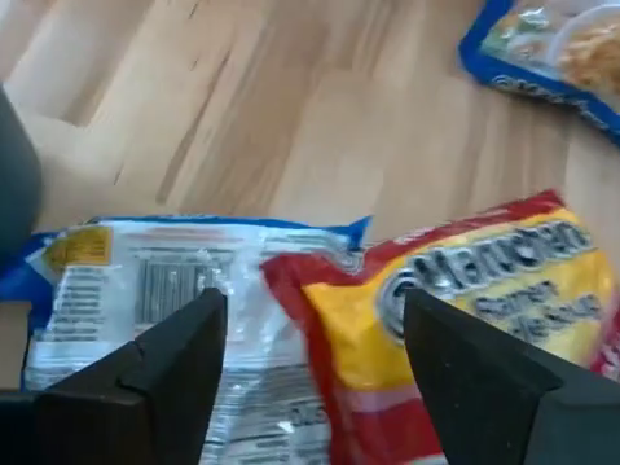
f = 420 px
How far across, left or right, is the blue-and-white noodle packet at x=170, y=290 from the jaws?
Left 4.7cm.
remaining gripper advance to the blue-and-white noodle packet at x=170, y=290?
2.7cm.
